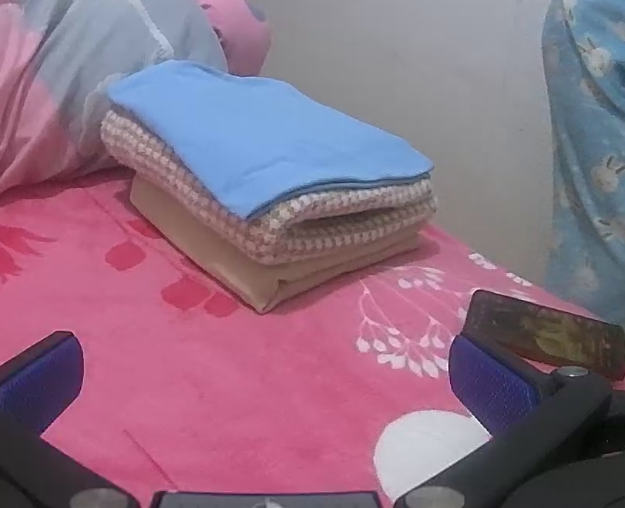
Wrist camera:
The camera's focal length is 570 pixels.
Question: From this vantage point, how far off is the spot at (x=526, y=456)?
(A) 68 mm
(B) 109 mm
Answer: (A)

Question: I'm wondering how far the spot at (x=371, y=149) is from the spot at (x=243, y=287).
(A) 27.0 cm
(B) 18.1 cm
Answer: (B)

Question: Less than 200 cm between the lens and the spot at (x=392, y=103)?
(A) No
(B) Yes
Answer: (B)

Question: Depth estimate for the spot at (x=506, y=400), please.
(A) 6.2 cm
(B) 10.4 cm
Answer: (B)

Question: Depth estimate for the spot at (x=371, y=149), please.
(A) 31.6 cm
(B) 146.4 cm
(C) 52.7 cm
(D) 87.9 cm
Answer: (C)

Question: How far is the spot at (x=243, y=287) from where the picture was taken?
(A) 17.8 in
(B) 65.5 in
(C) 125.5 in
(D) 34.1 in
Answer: (A)

